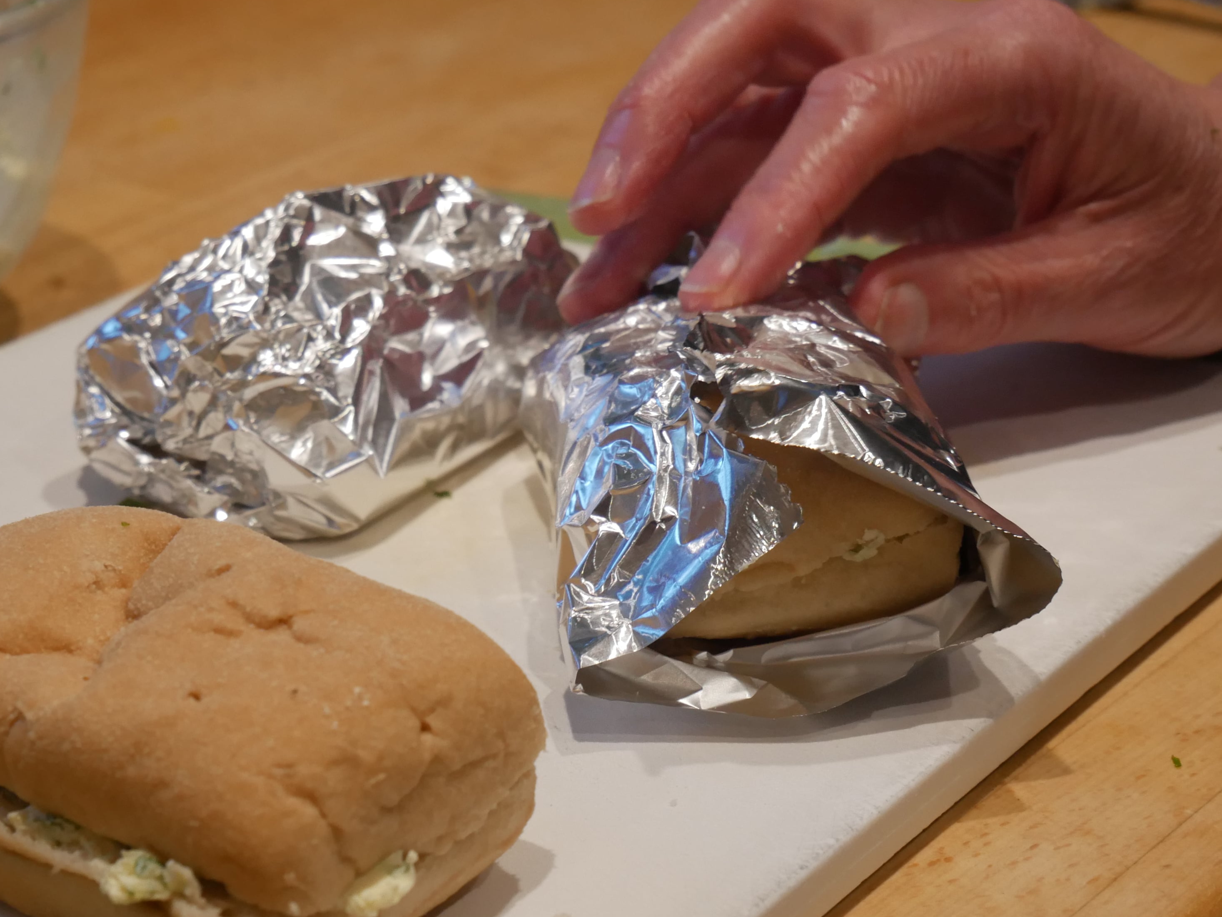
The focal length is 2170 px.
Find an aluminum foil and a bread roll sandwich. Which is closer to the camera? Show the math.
Aluminum foil: pixel (735, 504), depth ≈ 42.2 cm
Bread roll sandwich: pixel (186, 743), depth ≈ 35.3 cm
Depths: 35.3 < 42.2
Closer: bread roll sandwich
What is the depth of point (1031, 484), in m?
0.50
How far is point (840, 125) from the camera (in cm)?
47.0
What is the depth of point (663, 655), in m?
0.42
